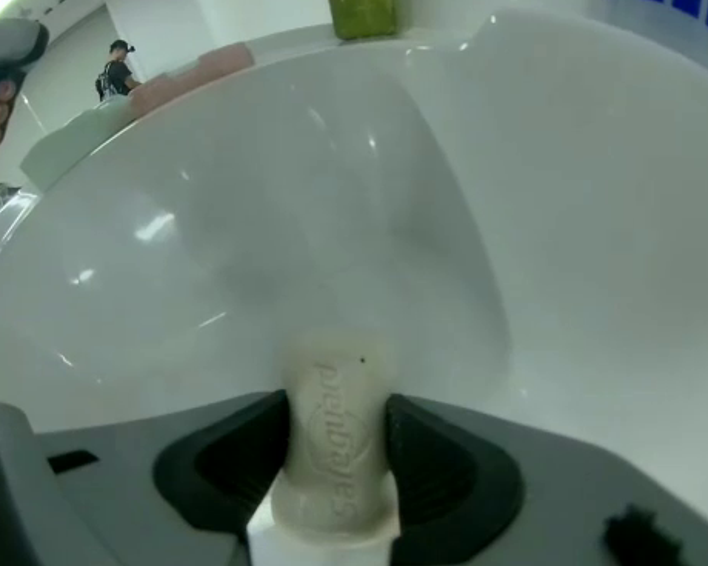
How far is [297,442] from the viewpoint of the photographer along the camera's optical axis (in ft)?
0.279

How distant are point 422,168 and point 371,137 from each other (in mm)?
33

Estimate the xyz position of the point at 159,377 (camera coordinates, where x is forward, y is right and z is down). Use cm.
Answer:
(11.6, -12.5, 6.2)

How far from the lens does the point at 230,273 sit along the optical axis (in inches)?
4.98

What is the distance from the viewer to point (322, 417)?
0.281 feet

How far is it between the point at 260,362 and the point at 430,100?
0.161 meters

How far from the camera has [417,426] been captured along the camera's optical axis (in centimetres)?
7.0

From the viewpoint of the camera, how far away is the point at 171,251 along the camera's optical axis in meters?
0.116

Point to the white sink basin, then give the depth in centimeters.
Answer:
[354, 193], 12.6 centimeters

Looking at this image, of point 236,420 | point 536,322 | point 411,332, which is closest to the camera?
point 236,420

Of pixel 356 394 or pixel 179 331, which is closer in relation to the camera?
pixel 356 394

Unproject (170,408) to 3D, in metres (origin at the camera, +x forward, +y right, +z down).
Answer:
(0.108, -0.112, 0.078)

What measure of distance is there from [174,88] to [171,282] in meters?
0.122

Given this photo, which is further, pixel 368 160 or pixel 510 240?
pixel 368 160

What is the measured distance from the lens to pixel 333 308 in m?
0.126

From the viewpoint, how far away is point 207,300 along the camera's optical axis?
12.7 centimetres

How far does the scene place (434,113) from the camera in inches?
3.73

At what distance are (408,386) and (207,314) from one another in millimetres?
123
